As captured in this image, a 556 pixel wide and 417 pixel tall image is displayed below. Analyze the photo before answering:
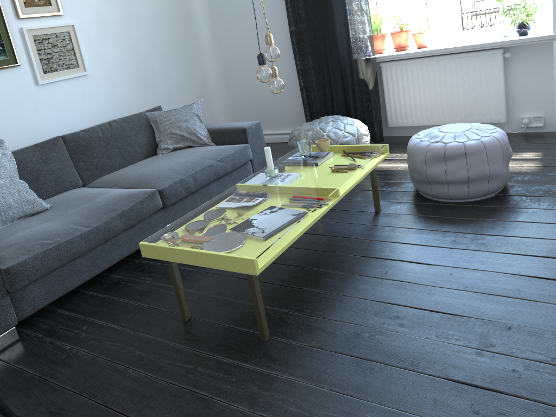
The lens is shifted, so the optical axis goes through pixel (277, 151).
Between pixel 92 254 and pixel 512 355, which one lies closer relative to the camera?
pixel 512 355

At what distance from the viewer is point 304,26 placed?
4333 millimetres

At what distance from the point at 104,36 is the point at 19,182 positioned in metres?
1.70

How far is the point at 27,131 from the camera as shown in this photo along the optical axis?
11.1 ft

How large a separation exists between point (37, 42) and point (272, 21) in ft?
7.03

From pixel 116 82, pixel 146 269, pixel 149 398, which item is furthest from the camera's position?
pixel 116 82

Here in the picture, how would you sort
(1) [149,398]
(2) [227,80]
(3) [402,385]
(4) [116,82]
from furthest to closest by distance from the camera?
(2) [227,80] > (4) [116,82] > (1) [149,398] > (3) [402,385]

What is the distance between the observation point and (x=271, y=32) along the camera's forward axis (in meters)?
4.73

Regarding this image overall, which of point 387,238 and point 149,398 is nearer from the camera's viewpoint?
point 149,398

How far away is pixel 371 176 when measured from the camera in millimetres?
2814

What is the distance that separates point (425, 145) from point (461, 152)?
22 cm

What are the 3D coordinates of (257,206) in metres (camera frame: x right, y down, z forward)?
(-0.47, 1.27, 11.12)

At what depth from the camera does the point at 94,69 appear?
3849mm

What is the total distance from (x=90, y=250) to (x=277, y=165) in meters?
9.82

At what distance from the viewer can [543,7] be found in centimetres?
389

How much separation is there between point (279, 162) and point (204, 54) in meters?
7.49

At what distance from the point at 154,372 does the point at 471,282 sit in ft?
4.35

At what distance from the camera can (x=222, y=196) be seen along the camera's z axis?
1208cm

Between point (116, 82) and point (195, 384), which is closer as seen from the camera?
point (195, 384)

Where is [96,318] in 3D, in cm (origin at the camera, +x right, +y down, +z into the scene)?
(-86, 79, 226)

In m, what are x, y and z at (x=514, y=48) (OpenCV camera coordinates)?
(1.86, -0.81, 3.75)

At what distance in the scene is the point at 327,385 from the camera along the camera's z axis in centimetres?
159

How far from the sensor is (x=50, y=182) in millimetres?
3061
